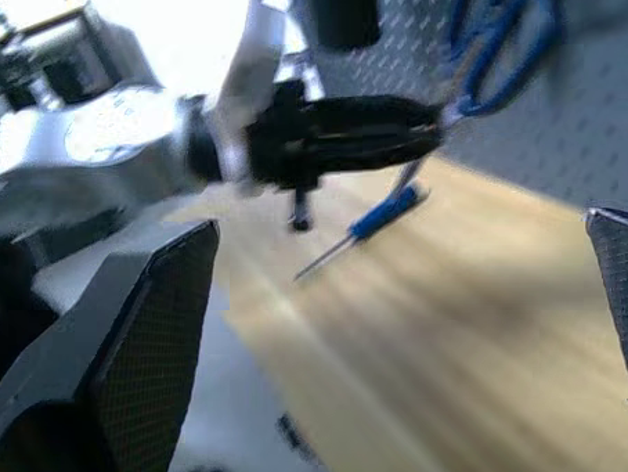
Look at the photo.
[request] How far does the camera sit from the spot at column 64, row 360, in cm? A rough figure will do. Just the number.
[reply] 6
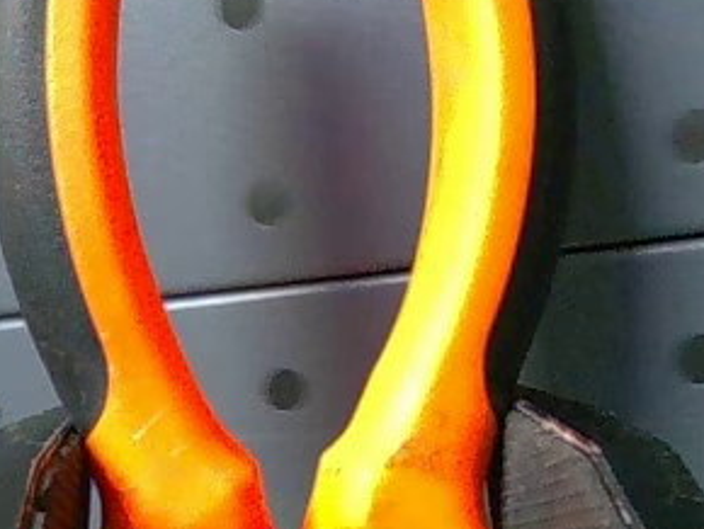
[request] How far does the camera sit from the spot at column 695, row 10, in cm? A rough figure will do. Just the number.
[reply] 12
